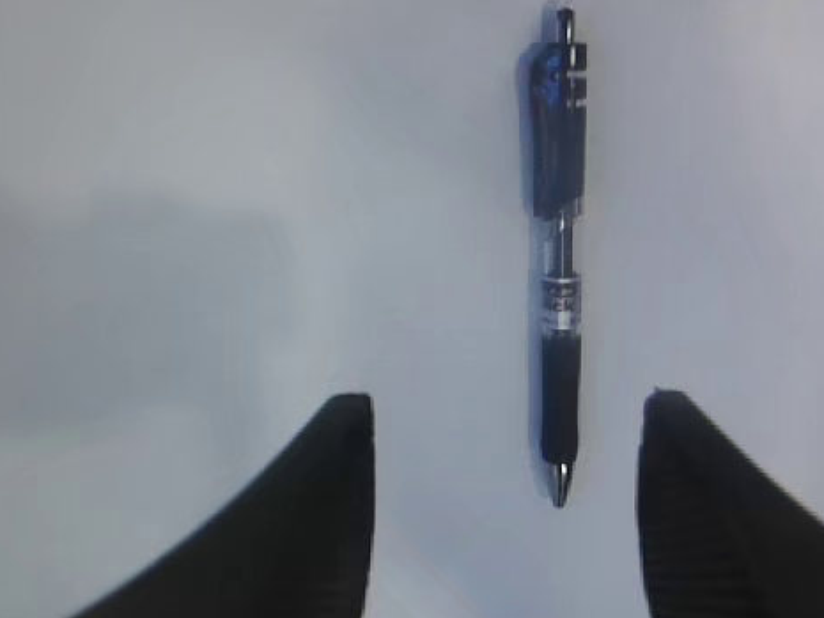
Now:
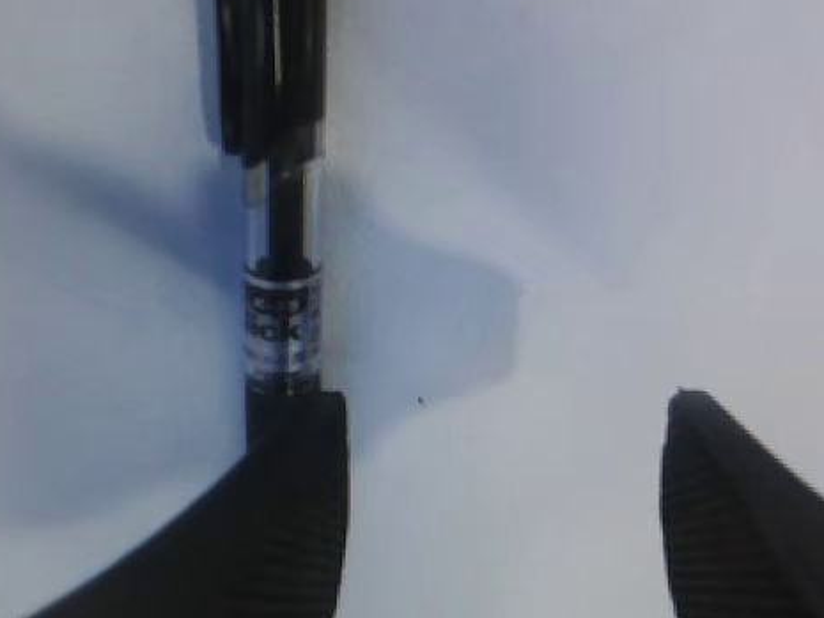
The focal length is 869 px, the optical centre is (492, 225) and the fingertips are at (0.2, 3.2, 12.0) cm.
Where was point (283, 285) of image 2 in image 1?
[565, 280]
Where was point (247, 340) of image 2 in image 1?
[544, 313]
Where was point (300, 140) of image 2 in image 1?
[571, 206]
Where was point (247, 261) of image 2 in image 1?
[544, 270]
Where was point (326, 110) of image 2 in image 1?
[584, 191]
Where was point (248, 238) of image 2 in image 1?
[545, 258]
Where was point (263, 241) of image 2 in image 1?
[552, 259]
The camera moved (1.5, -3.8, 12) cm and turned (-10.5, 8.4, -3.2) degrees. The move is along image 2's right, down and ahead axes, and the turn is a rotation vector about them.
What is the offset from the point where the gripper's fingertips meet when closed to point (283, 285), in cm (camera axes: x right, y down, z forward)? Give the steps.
Same point in image 1: (565, 280)
Lens distortion: small
Corrected for the turn = (565, 280) rotated by (10.5, -8.4, 3.2) degrees = (438, 120)
Shift in y = 120 - 285 = -165 px
Pixels from centre = 120 - 225 = -105 px
Depth = (focal length * move down - pixels from centre * move ahead) / shift = (869 * (-3.8) - (-105) * 12) / (-165) = (-3302.2 - (-1260)) / (-165) = -2042.2 / (-165) = 12.4 cm
Right of the camera = (x - centre x) * depth / focal length = (283 - 492) * 12.4 / 869 = -3.0 cm
Down from the camera = (y - centre y) * depth / focal length = (285 - 225) * 12.4 / 869 = 0.9 cm
Offset = (right, down, depth) - fingertips = (-3.0, 0.9, 12.4) - (0.2, 3.2, 12.0) = (-3.2, -2.3, 0.4) cm
Would closing now pinch that exact spot? no
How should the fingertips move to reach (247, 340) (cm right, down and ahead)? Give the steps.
Same point in image 1: (544, 313)
Lens distortion: small
Corrected for the turn = (544, 313) rotated by (10.5, -8.4, 3.2) degrees = (416, 152)
Shift in y = 152 - 340 = -188 px
Pixels from centre = 152 - 225 = -73 px
Depth = (focal length * move down - pixels from centre * move ahead) / shift = (869 * (-3.8) - (-73) * 12) / (-188) = (-3302.2 - (-876)) / (-188) = -2426.2 / (-188) = 12.9 cm
Right of the camera = (x - centre x) * depth / focal length = (247 - 492) * 12.9 / 869 = -3.6 cm
Down from the camera = (y - centre y) * depth / focal length = (340 - 225) * 12.9 / 869 = 1.7 cm
Offset = (right, down, depth) - fingertips = (-3.6, 1.7, 12.9) - (0.2, 3.2, 12.0) = (-3.8, -1.5, 0.9) cm
Would closing now pinch that exact spot? maybe
